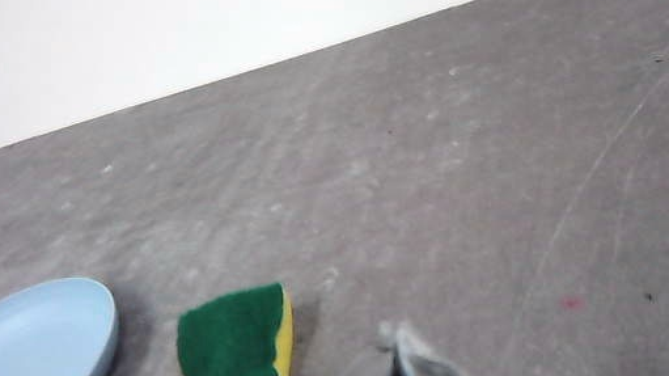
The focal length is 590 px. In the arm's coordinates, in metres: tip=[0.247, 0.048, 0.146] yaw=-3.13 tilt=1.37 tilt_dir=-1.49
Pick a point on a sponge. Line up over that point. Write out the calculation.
Sponge: pixel (229, 368)
Where the gripper would land: below the picture
Gap right in the picture: about -0.122 m
Gap up in the picture: about 0.119 m
Picture right, in the arm's axes = (cos(yaw), sin(yaw)) = (cos(-3.13), sin(-3.13)) = (-1.000, -0.012)
Picture up, in the arm's axes = (-sin(yaw), cos(yaw)) = (0.012, -1.000)
Move = gap right * picture right + gap up * picture up = -0.122 * (-1.000, -0.012) + 0.119 * (0.012, -1.000) = (0.123, -0.118) m
New position = tip + move = (0.247, 0.048) + (0.123, -0.118) = (0.370, -0.070) m
Length of the move = sqrt(0.123^2 + (-0.118)^2) = 0.170 m
Lined up before the move (within 0.02 m)? 0.170 >= 0.02, so no
